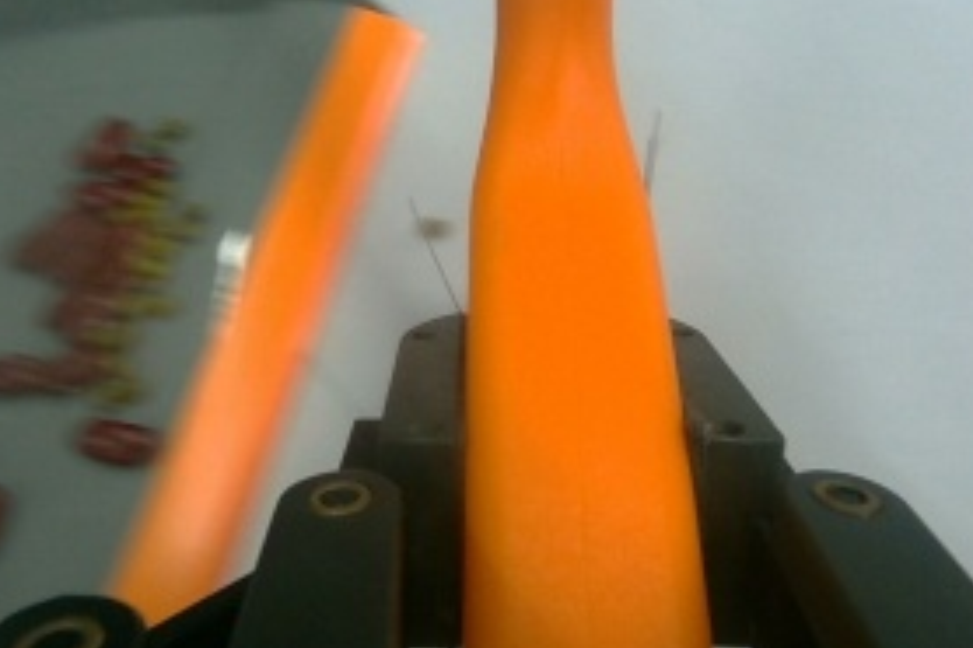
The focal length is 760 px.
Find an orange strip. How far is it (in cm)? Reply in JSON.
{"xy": [236, 411], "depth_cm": 14.7}
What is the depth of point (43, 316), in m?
0.158
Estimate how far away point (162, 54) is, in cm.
19.1
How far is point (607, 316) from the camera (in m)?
0.085
